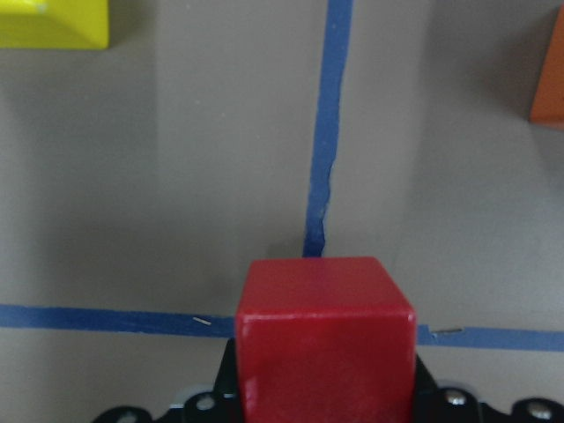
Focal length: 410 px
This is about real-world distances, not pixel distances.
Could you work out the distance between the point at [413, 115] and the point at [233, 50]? 7.5 cm
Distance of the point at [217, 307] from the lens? 17.3 cm
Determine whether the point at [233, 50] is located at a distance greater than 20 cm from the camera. nope
